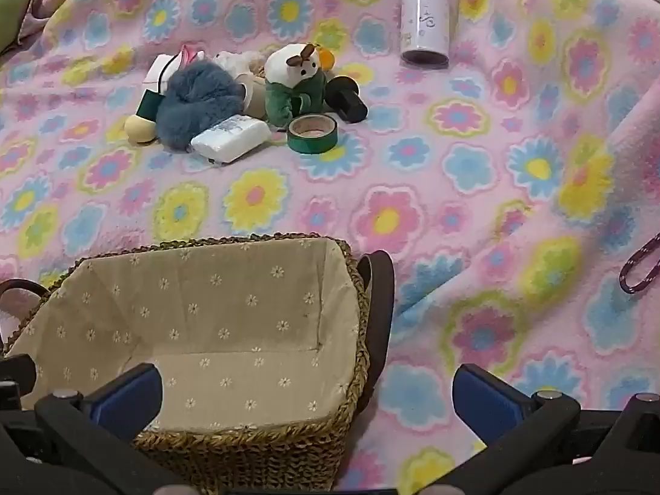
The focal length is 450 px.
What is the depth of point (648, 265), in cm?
24.4
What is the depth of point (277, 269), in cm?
34.9
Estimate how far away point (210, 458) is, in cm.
19.5
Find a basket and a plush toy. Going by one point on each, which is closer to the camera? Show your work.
Basket: pixel (264, 337), depth ~ 36.8 cm
Plush toy: pixel (294, 74), depth ~ 41.3 cm
Comparison: 36.8 < 41.3
Closer: basket
